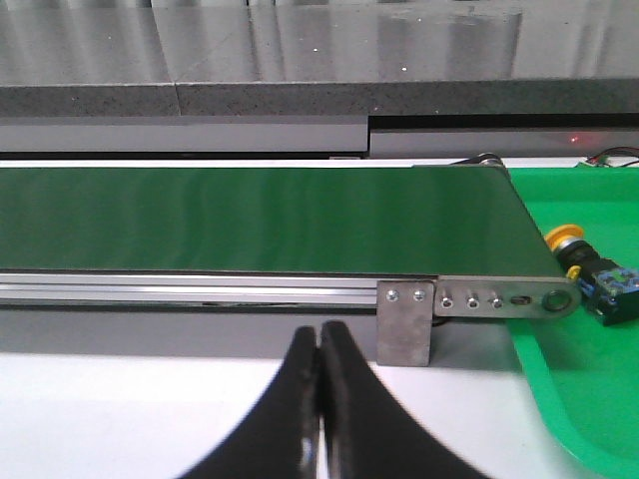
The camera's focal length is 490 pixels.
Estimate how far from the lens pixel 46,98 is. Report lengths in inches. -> 22.9 in
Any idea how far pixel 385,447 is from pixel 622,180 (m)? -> 0.507 m
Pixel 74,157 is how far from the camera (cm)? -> 63.4 cm
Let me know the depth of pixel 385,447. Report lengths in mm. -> 67 mm
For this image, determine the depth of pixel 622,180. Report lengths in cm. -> 47.8 cm
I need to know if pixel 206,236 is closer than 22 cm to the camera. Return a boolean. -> false
